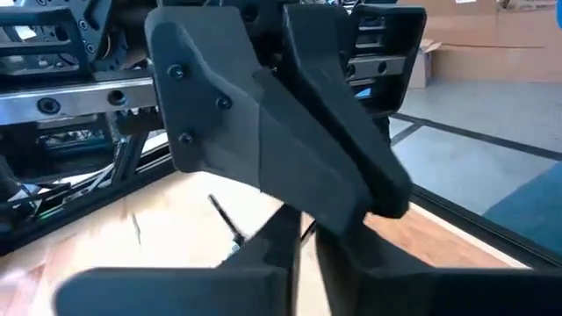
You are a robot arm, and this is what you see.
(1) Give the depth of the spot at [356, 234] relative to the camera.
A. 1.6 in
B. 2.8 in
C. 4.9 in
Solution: B.
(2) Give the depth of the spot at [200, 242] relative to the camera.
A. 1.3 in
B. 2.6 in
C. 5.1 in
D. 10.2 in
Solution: D.
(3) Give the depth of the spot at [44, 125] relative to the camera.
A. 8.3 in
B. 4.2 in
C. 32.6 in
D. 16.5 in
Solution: B.
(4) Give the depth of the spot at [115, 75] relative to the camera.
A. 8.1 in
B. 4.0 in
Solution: B.
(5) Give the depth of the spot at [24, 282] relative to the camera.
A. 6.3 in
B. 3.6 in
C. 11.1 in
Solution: C.
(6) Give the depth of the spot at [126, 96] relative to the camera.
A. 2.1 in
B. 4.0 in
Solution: B.
